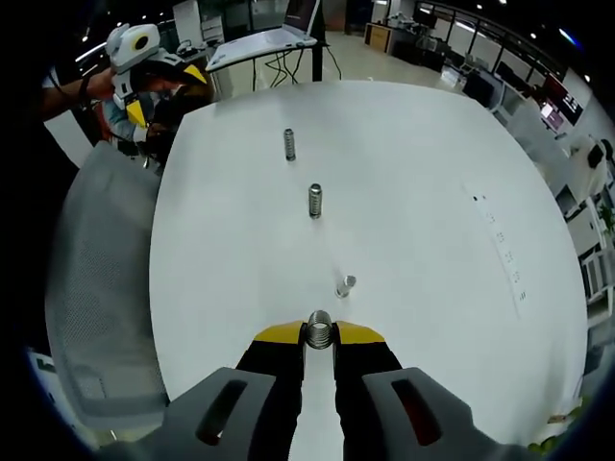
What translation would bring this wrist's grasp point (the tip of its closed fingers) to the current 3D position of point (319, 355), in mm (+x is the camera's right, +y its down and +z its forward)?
(0, 73, 72)

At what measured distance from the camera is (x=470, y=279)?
23.3 centimetres

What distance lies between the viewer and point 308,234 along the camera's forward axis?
0.262 m

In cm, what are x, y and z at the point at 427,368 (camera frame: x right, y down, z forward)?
(13.9, 16.7, 18.4)

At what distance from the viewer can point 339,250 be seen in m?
0.253

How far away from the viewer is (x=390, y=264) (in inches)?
9.66

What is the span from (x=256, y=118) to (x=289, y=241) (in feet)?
1.008

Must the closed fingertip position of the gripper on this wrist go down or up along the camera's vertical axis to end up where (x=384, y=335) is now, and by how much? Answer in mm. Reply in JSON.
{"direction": "down", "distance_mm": 56}

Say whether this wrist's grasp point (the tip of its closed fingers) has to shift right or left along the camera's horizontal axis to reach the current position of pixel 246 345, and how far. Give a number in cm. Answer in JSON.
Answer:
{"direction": "left", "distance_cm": 8.4}

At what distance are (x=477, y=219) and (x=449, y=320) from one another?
19.2 cm

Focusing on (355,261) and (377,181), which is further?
(377,181)

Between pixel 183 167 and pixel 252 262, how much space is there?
0.841ft

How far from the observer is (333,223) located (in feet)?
0.886

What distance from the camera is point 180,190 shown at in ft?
0.972

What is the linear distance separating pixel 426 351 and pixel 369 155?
12.51 inches

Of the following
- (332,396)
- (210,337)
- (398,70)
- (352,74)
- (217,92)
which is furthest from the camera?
(398,70)

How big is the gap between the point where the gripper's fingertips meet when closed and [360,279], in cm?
12.2

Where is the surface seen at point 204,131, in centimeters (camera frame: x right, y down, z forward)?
(-25.5, -23.7, 37.2)

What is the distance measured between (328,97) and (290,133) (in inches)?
10.20

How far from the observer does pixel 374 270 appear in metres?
0.242

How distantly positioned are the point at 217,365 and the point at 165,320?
3.84 inches

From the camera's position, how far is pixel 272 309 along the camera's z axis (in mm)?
220

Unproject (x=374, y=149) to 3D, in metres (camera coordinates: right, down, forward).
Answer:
(0.107, -0.156, 0.338)

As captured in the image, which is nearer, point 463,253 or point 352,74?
point 463,253

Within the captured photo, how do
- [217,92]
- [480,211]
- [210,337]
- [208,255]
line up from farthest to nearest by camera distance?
[217,92], [480,211], [208,255], [210,337]

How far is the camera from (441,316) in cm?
21.3
